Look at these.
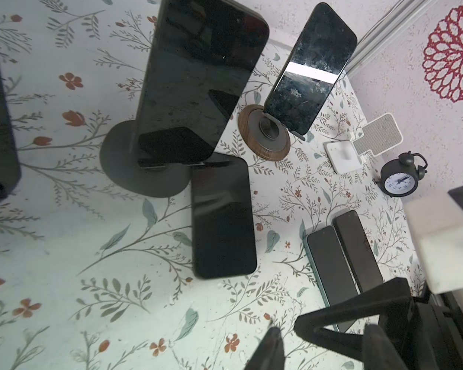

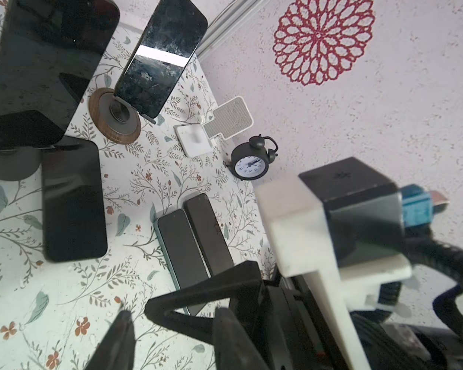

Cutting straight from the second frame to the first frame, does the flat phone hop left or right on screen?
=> right
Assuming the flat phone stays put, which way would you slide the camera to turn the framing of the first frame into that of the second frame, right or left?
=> right
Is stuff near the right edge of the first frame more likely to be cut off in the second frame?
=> no
